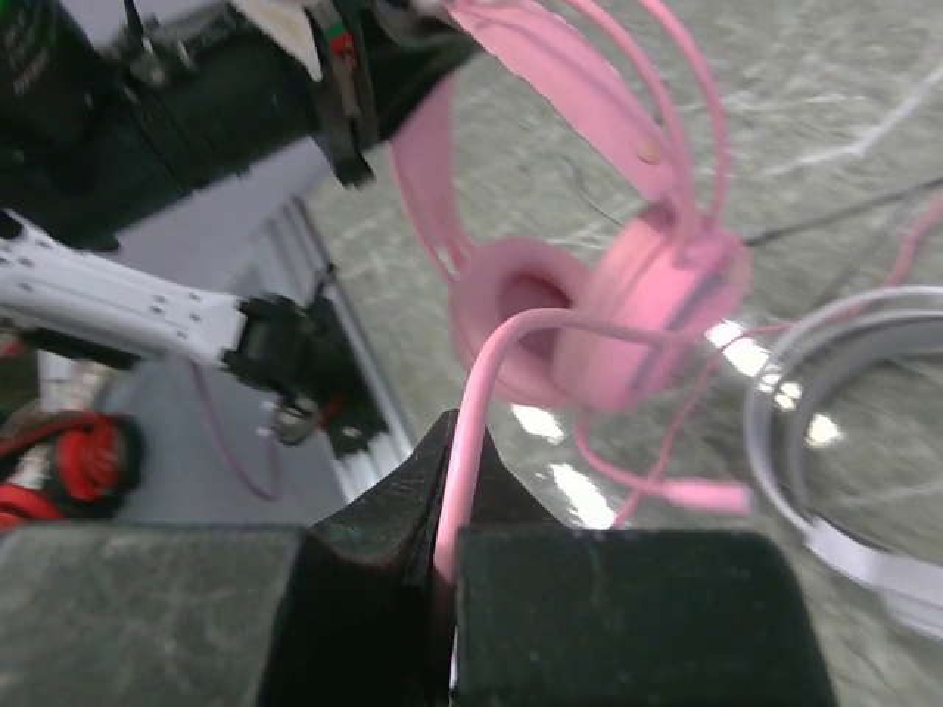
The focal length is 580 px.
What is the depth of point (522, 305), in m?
0.344
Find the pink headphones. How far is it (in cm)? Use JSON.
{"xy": [672, 273], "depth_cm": 23.7}
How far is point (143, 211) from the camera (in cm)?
21.7
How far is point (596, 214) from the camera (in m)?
0.545
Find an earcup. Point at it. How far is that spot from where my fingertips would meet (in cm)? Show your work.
Where the fingertips would meet: at (461, 422), depth ≈ 14.9 cm
Earcup: at (640, 290), depth ≈ 24.0 cm
Ahead = object depth − fingertip depth = 24.0 − 14.9 = 9.1 cm
Right of the fingertips ≈ 7.1 cm
Down from the fingertips ≈ -4.3 cm
Straight-line distance = √(ahead² + right² + down²) = √(9.1² + 7.1² + (-4.3)²) = 12.3 cm
